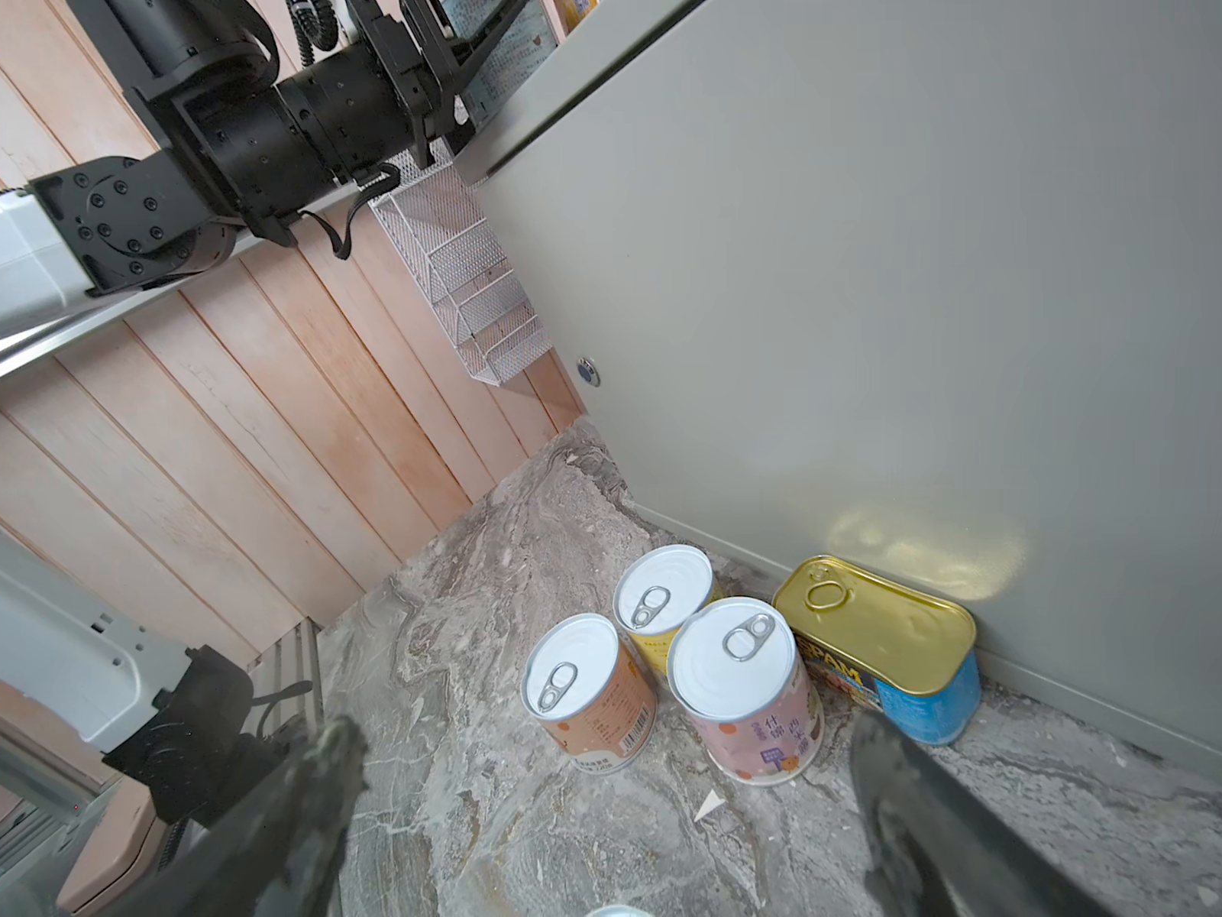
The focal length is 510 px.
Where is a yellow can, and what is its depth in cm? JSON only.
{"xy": [664, 587], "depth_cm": 35.6}
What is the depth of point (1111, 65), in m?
0.120
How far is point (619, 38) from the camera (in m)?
0.216
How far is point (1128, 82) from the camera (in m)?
0.120
